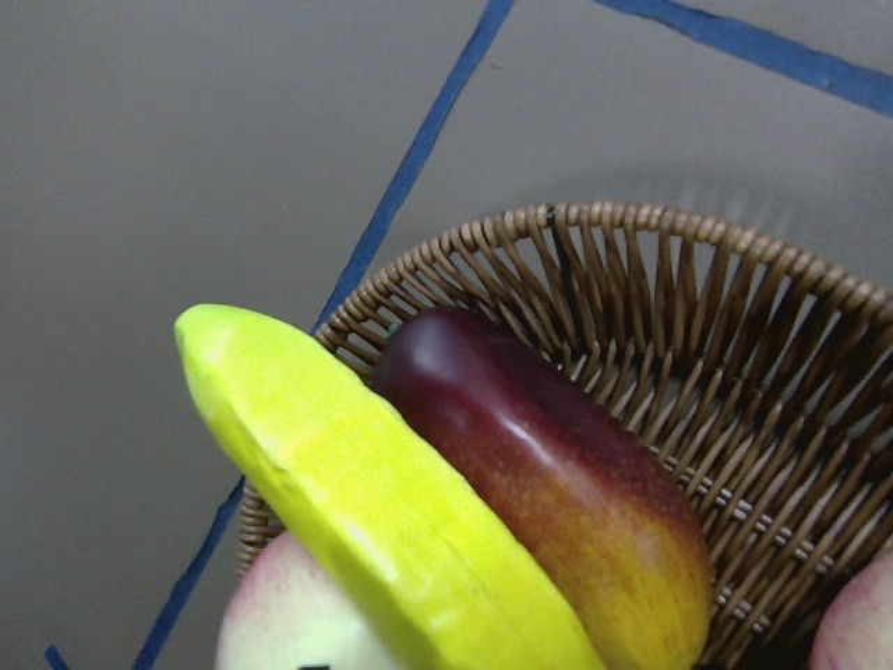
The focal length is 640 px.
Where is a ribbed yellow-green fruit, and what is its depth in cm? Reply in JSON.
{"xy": [454, 593], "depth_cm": 13.0}
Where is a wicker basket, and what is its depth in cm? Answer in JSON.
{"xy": [740, 349], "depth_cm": 17.9}
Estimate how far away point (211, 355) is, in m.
0.157
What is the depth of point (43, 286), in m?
0.354
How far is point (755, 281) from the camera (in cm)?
16.5
